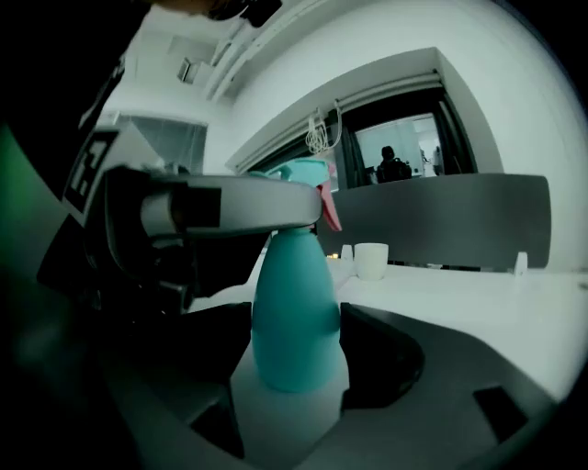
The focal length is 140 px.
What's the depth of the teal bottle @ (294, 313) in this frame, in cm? I'd estimate 6.9 cm.
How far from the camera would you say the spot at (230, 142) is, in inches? The spot at (230, 142) sits about 56.5 in away.
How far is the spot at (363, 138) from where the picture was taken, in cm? About 90.4 cm.
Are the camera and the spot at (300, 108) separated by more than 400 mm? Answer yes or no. yes
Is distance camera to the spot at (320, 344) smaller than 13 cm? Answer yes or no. yes
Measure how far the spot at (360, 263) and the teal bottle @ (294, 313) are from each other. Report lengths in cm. 27.5 cm
